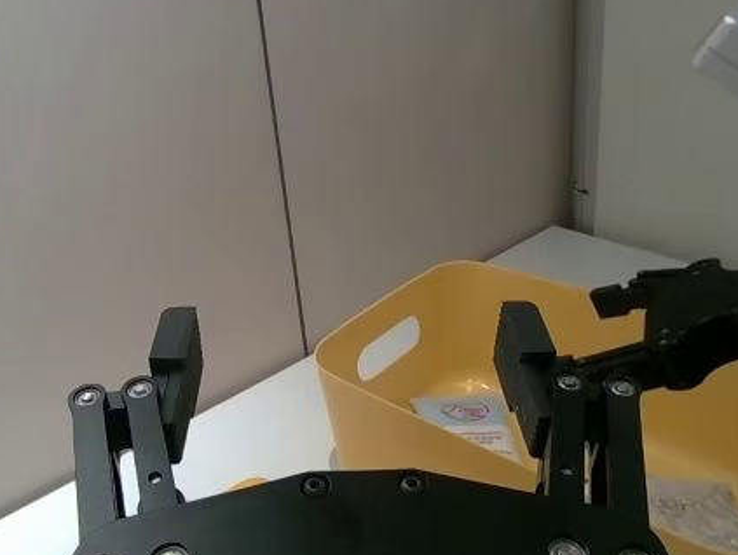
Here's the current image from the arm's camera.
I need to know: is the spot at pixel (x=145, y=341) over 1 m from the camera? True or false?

False.

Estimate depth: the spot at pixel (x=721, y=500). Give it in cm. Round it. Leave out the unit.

50

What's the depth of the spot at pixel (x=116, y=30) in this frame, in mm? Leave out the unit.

473

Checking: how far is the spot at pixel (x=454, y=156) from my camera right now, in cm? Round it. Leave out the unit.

81

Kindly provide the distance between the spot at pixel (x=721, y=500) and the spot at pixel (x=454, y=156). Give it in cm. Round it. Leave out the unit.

45

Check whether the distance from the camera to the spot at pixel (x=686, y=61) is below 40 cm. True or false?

False.

